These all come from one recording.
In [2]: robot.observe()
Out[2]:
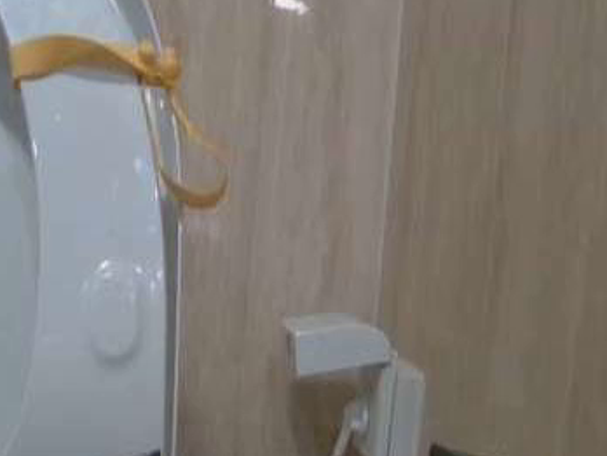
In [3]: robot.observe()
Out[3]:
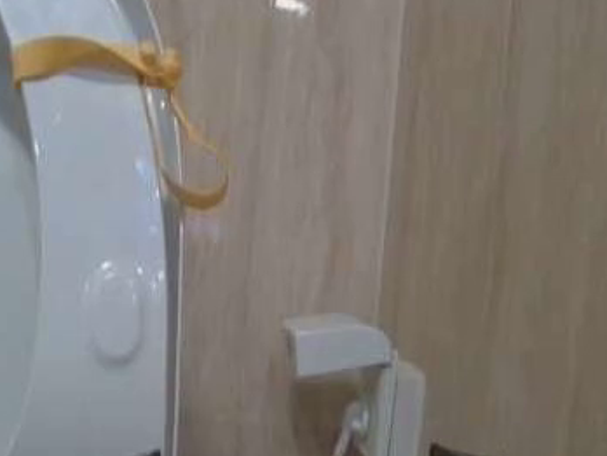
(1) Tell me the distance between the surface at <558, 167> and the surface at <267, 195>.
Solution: 349mm
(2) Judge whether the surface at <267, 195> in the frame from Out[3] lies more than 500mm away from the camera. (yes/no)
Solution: Yes
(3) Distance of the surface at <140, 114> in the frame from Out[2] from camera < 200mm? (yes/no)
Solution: No
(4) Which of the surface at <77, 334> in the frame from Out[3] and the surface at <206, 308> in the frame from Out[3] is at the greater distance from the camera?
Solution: The surface at <206, 308> in the frame from Out[3]
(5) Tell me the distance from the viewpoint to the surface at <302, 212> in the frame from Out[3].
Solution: 740mm
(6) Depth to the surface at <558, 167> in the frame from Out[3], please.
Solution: 514mm
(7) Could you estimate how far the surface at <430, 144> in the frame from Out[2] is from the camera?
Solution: 758mm
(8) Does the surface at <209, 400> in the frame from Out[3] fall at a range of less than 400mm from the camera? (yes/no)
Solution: No
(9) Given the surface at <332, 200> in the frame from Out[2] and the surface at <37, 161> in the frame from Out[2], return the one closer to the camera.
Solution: The surface at <37, 161> in the frame from Out[2]
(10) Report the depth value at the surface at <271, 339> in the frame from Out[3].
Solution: 711mm
